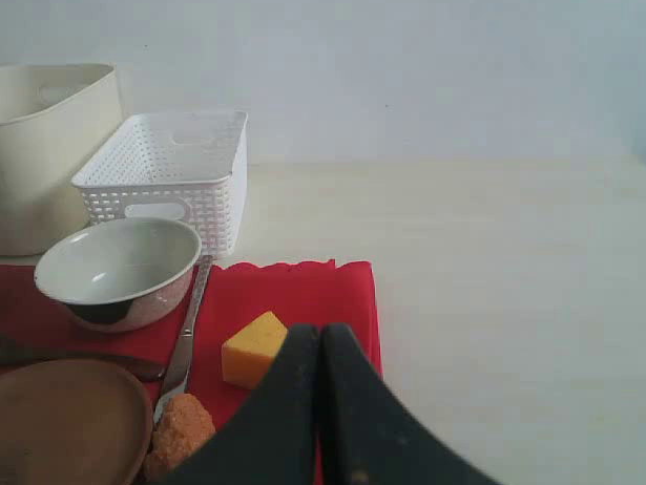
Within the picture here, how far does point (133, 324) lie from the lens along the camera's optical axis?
0.394 meters

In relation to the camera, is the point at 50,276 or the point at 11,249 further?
the point at 11,249

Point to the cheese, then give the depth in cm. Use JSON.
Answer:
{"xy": [253, 349], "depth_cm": 34.4}

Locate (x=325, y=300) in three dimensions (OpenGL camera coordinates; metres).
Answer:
(0.002, -0.048, -0.431)

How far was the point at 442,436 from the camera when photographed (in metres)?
0.331

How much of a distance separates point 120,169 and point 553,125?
1.781 feet

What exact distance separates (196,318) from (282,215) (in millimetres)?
190

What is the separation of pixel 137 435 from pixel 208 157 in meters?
0.416

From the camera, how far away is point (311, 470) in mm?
69

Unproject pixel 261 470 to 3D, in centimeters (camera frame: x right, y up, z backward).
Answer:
(-0.8, -2.8, -6.5)

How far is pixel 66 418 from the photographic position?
1.095 feet

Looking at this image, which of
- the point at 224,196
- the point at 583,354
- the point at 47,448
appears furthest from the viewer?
the point at 224,196

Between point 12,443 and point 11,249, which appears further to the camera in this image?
point 11,249

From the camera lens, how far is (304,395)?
0.087 m

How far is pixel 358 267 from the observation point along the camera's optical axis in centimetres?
46.8

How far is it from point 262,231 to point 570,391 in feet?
1.051

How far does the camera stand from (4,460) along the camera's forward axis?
0.309 meters

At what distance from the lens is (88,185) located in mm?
455
